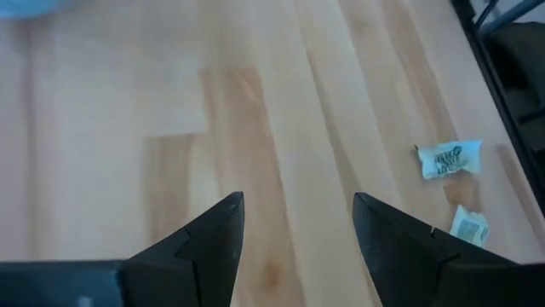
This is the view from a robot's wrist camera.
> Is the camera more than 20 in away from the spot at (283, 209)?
no
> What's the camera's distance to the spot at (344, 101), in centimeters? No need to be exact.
22
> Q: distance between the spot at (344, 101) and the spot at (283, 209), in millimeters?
100
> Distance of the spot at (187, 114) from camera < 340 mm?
yes
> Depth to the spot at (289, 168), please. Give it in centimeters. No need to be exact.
19
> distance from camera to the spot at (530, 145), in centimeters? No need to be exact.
26
